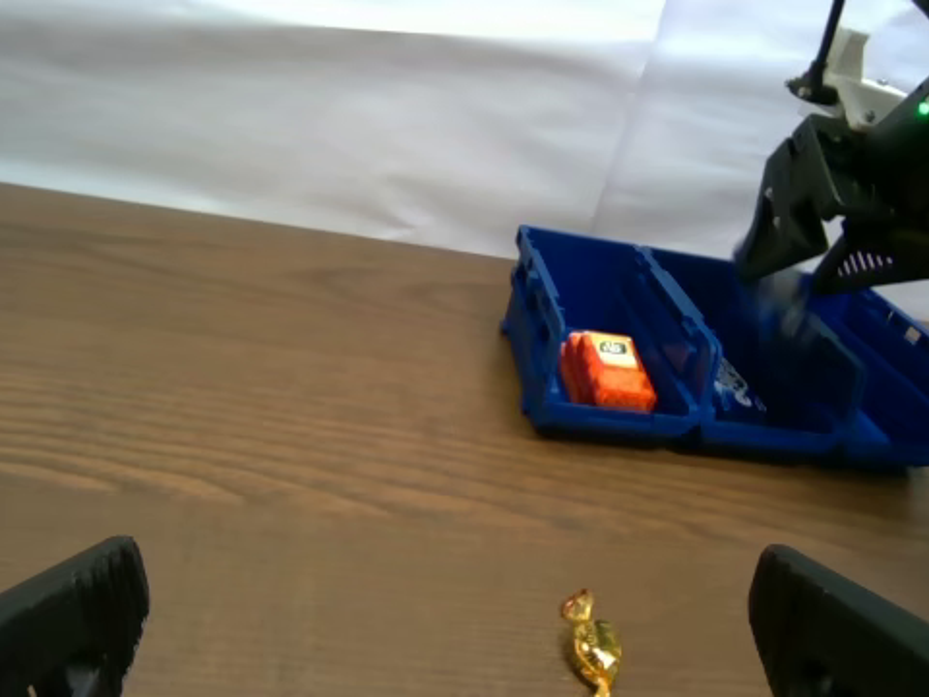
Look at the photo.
L/R of the gold candy at column 593, row 636 w.r.t. gripper: right
the blue three-compartment tray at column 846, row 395 left/right from fingers: 241 millimetres to the right
end effector lateral offset to the orange candy at column 606, row 378: 88 millimetres to the right
the blue three-compartment tray along-axis distance ahead of gripper: 284 millimetres
fingertips to the gold candy at column 593, row 636 along approach axis: 122 millimetres
the orange candy at column 606, row 378 forward offset from the fingertips along the gripper's pointing direction: 275 millimetres
